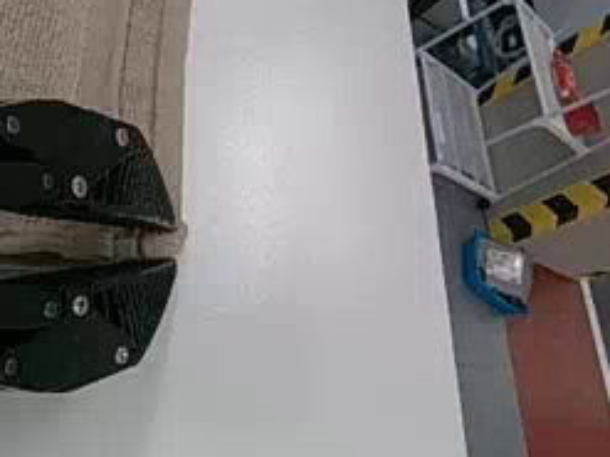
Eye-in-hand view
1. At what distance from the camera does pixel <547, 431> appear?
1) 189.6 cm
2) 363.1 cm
1) 189.6 cm
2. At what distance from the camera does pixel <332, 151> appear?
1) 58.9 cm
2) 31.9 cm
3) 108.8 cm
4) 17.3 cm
2) 31.9 cm
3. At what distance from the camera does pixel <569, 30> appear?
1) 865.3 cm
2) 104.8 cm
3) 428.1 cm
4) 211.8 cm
4) 211.8 cm
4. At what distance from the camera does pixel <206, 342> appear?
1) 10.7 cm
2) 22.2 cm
2) 22.2 cm
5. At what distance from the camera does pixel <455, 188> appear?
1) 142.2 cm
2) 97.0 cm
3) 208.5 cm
3) 208.5 cm
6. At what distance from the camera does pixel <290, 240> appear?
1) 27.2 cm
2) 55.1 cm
1) 27.2 cm
